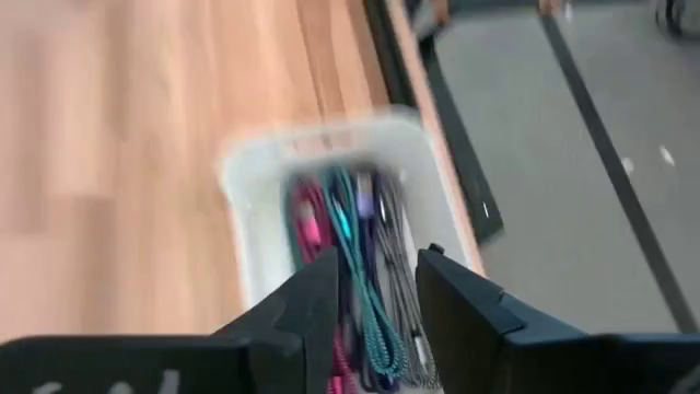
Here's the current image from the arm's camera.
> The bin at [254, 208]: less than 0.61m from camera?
Yes
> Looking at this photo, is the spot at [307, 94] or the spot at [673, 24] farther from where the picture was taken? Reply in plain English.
The spot at [673, 24] is the farther one.
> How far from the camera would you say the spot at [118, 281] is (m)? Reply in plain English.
Looks like 0.259m.
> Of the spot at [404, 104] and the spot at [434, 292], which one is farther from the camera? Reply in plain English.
The spot at [404, 104] is further.
